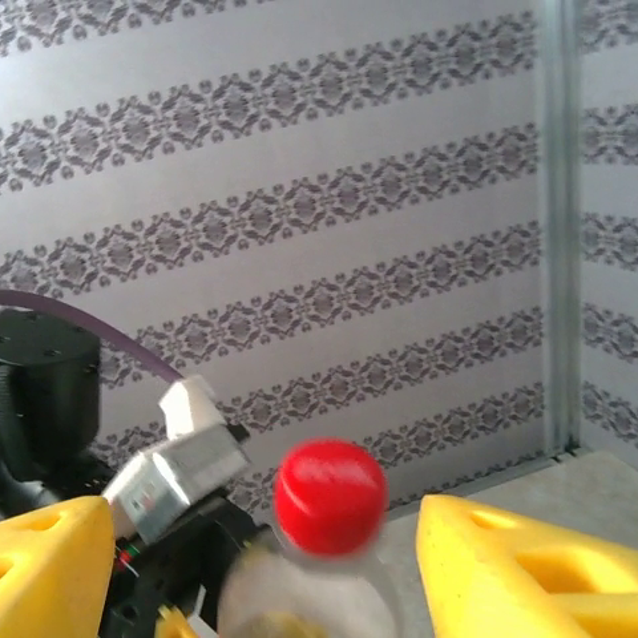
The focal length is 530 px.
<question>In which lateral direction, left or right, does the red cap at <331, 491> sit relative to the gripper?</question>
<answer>right</answer>
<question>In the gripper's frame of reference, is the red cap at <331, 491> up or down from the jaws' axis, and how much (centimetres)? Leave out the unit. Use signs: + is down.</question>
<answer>2.6</answer>
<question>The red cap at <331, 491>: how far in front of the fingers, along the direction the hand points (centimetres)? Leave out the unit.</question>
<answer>3.5</answer>
